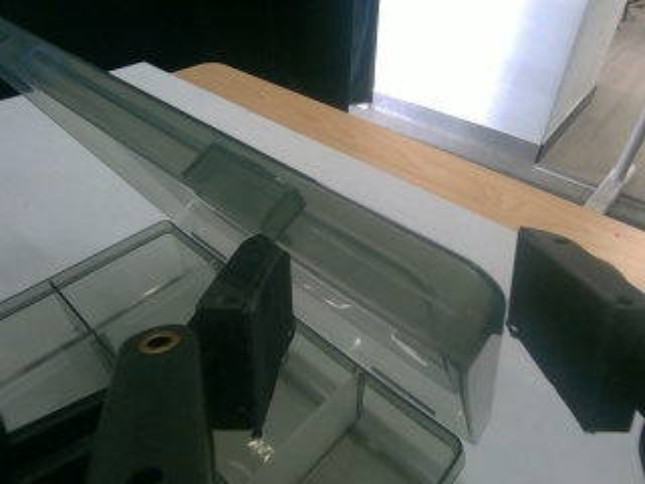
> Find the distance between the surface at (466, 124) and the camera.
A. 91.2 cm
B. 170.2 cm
B
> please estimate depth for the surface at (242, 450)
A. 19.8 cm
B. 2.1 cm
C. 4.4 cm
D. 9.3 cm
A
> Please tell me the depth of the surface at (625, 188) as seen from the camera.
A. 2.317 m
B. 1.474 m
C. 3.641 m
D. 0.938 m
B
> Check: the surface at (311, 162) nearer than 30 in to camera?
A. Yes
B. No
A
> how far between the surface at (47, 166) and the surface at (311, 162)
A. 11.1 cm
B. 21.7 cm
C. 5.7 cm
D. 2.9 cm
B
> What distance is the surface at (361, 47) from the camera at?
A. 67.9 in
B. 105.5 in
A
